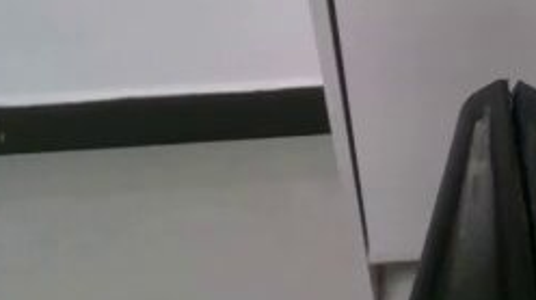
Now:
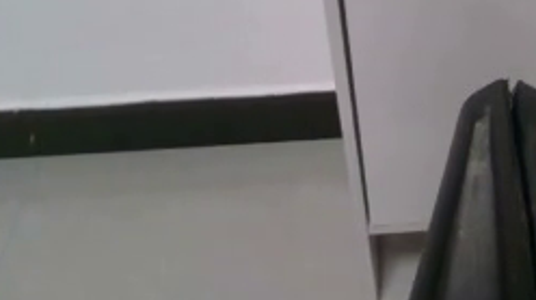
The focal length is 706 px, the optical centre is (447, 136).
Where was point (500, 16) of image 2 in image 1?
[515, 43]
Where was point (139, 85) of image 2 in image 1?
[116, 80]
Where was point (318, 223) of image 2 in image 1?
[312, 232]
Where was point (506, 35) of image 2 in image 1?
[522, 64]
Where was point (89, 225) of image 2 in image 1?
[66, 232]
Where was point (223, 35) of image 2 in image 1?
[206, 28]
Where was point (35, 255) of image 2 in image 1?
[8, 266]
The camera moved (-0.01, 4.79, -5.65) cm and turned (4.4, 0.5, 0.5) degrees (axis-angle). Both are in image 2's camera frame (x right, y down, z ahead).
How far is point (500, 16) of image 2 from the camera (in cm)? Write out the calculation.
In image 1: (515, 43)
Lens distortion: small
With the camera's turn undone = (515, 43) rotated by (-4.4, -0.5, -0.5) degrees = (508, 97)
Parallax in y = 97 - 16 = 81 px
Pixels from centre = 97 - 136 = -39 px
Depth = (focal length * move down - pixels from centre * move ahead) / parallax = (706 * 4.79 - (-39) * (-5.65)) / 81 = (3381.74 - 220.35) / 81 = 3161.39 / 81 = 39.0 cm
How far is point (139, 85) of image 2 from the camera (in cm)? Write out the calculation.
In image 1: (116, 80)
Lens distortion: small
With the camera's turn undone = (116, 80) rotated by (-4.4, -0.5, -0.5) degrees = (109, 137)
Parallax in y = 137 - 85 = 52 px
Pixels from centre = 137 - 136 = 1 px
Depth = (focal length * move down - pixels from centre * move ahead) / parallax = (706 * 4.79 - 1 * (-5.65)) / 52 = (3381.74 - (-5.65)) / 52 = 3387.39 / 52 = 65.1 cm
